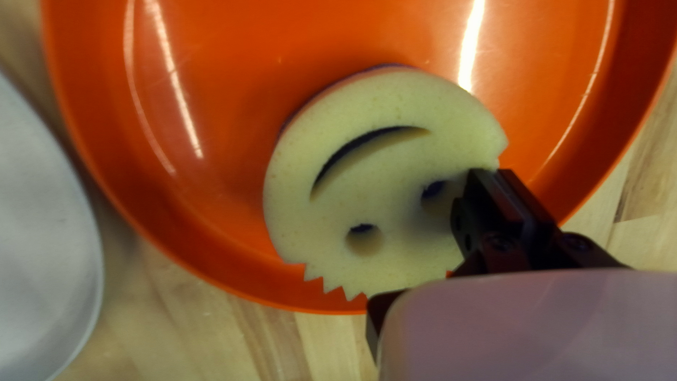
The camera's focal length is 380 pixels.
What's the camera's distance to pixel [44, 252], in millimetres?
187
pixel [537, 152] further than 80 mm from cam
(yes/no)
Yes
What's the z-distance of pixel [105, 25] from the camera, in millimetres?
142
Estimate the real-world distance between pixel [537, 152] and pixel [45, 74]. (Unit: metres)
0.233
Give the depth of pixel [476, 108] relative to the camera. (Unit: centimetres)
13.8
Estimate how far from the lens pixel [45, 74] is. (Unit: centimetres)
15.3
